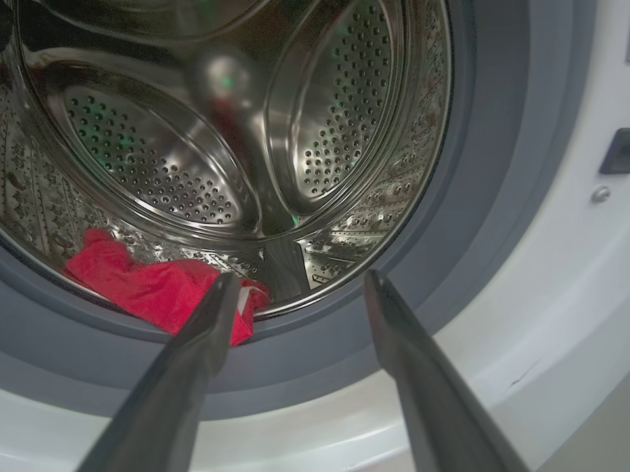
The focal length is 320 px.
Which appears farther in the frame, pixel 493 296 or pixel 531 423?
pixel 531 423

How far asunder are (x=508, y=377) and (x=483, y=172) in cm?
13.5

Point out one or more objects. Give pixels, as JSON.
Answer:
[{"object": "grey rubber ring", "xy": [471, 196]}, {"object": "steel drum", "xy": [176, 164]}]

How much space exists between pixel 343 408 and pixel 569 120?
19.4 cm

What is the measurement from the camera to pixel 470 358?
197mm

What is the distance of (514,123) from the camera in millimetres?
122

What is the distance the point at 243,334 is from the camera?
215 mm

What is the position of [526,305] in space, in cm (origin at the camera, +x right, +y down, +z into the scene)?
(11.4, 3.8, 17.8)

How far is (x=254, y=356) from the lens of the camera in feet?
0.681

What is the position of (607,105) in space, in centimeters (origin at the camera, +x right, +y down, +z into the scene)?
(10.9, -4.9, 12.0)

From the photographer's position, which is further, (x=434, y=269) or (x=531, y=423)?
(x=531, y=423)

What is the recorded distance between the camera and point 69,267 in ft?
0.686

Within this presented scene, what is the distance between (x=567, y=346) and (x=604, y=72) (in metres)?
0.145

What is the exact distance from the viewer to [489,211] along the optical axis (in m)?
0.141

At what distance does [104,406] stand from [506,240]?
0.227 meters

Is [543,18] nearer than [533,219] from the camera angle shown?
Yes

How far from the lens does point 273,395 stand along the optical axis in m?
0.191

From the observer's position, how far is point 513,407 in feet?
0.692
